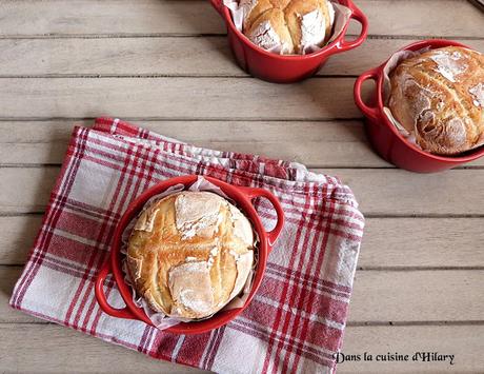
Q: Looking at the picture, what's the actual width of the red mini cocotte near (137, 207) (inches)? A rough figure will do. Format: JSON
A: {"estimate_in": 4}
Q: Is the crusty bread loaf near (190, 254) more than 1.9 in wide, edge to edge? Format: JSON
A: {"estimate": true}
Q: What's the camera depth reading for the red ceramic handle near (276, 207) (inches)? A rough figure will do. Format: JSON
A: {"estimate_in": 20}
Q: Any idea how far the crusty bread loaf near (190, 254) is from the red ceramic handle near (276, 207) (inches)? A rough figure will do. Format: JSON
A: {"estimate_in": 3}
